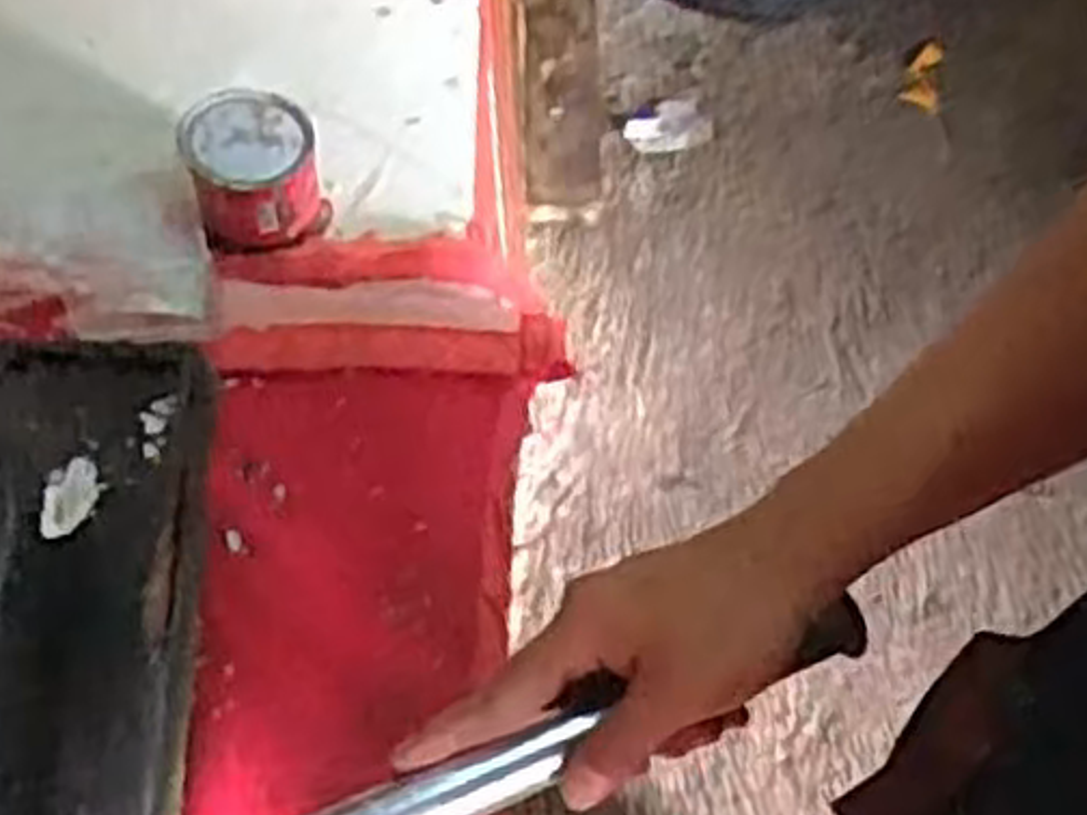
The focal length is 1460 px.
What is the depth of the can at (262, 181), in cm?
83.9
